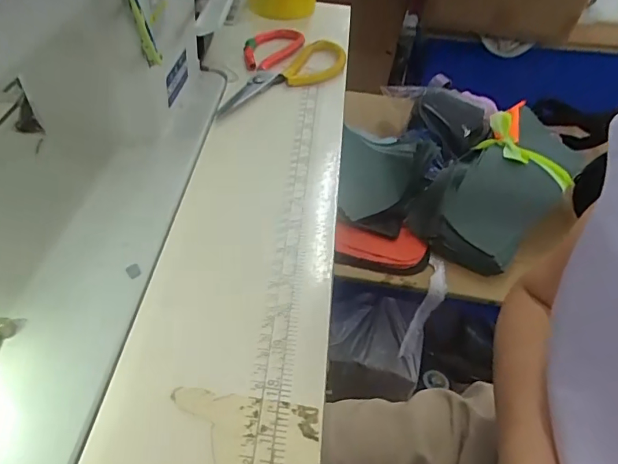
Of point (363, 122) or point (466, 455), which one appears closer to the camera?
point (466, 455)

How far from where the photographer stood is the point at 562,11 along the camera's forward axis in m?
1.272

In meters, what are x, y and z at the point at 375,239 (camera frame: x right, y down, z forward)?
(0.092, 0.011, 0.647)

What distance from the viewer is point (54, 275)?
0.982 feet

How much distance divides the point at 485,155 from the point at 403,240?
0.175 m

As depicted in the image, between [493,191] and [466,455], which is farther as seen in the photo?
[493,191]

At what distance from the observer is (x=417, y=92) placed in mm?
773

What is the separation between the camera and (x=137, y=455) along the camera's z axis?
0.743ft

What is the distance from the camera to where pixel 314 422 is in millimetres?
253

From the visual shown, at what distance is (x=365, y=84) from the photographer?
1348mm

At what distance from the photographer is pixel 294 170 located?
0.393 meters

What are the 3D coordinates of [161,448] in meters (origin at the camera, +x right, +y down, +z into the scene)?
(-0.076, 0.112, 0.230)

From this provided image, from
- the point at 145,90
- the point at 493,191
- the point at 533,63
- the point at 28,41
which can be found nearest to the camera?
the point at 28,41

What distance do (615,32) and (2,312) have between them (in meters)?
1.607

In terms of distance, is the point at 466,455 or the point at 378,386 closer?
the point at 466,455

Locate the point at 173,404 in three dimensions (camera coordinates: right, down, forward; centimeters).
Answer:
(-7.5, 9.4, 24.6)

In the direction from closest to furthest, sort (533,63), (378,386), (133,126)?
(133,126), (378,386), (533,63)

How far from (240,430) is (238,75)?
14.41 inches

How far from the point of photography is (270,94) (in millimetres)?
471

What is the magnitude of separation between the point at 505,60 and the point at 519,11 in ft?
0.398

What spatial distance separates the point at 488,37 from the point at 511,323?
1.108 meters

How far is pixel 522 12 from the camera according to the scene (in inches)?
49.89

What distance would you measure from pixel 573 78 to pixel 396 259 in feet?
3.369
